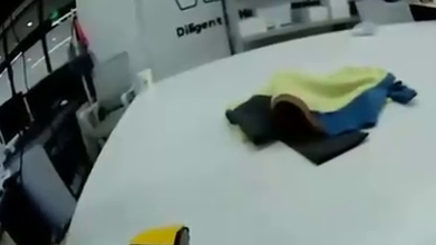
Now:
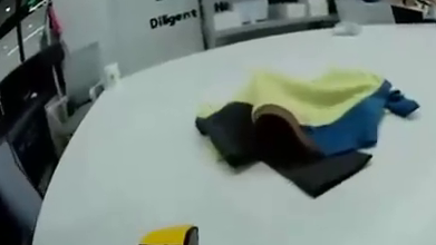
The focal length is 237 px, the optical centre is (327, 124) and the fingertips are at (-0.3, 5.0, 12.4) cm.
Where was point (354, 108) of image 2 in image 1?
[359, 97]
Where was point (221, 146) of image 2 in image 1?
[248, 129]
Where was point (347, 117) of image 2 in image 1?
[352, 104]
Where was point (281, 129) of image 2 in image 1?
[295, 114]
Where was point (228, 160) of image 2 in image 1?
[252, 140]
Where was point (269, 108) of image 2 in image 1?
[284, 97]
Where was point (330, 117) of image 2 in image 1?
[337, 104]
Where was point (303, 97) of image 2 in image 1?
[315, 89]
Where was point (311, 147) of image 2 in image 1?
[319, 128]
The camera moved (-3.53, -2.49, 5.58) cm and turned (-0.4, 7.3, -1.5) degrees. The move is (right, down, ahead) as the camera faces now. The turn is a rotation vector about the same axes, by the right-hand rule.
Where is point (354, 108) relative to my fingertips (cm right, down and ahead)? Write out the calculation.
In image 1: (359, 97)
Lens distortion: small
Corrected for the turn = (359, 97) rotated by (0.4, -7.3, 1.5) degrees = (329, 96)
Shift in x = 329 - 354 = -25 px
Pixels from centre = 329 - 327 = 2 px
Depth = (focal length * move right - pixels from centre * move ahead) / shift = (237 * (-3.53) - 2 * 5.58) / (-25) = (-836.61 - 11.16) / (-25) = -847.77 / (-25) = 33.9 cm
Right of the camera = (x - centre x) * depth / focal length = (354 - 327) * 33.9 / 237 = 3.9 cm
Down from the camera = (y - centre y) * depth / focal length = (108 - 124) * 33.9 / 237 = -2.3 cm
Offset = (right, down, depth) - fingertips = (3.9, -2.3, 33.9) - (-0.3, 5.0, 12.4) = (4.2, -7.3, 21.5) cm
Between the fingers? no
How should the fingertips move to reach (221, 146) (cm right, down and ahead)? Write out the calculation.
In image 1: (248, 129)
Lens distortion: too large to triangulate
Estimated depth: about 25.8 cm
Right of the camera: about -12.5 cm
Down from the camera: about 2.6 cm
Offset = (right, down, depth) - fingertips = (-12.5, 2.6, 25.8) - (-0.3, 5.0, 12.4) = (-12.2, -2.4, 13.4) cm
Between the fingers? no
